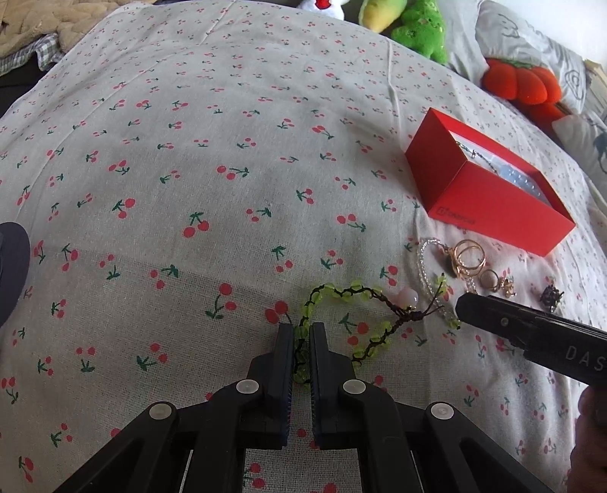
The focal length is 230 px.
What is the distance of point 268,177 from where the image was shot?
17.0 cm

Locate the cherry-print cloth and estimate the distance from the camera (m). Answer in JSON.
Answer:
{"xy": [189, 151], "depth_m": 0.166}

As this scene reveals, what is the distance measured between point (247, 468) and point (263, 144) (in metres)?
0.19

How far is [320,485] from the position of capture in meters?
0.08

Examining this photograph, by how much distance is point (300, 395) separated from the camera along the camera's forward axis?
0.10 metres

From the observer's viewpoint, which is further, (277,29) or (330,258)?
(277,29)

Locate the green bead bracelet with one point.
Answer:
(343,303)

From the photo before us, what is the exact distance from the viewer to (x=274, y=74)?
268 mm

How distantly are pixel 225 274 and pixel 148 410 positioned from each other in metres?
0.07

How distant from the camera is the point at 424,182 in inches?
8.32

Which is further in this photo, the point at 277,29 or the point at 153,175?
the point at 277,29

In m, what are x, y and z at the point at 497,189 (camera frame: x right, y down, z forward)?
(0.150, -0.050, 0.171)

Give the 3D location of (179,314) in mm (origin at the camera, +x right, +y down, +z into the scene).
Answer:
(-54, 26, 110)

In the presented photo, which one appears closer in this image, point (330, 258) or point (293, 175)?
point (330, 258)

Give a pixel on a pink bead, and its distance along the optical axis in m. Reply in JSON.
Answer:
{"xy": [411, 297], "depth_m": 0.148}

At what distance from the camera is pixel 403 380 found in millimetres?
116

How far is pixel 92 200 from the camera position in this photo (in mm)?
130

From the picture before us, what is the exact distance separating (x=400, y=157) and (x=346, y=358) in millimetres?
203

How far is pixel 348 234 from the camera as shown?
0.16 meters

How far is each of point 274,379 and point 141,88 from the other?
11.23 inches
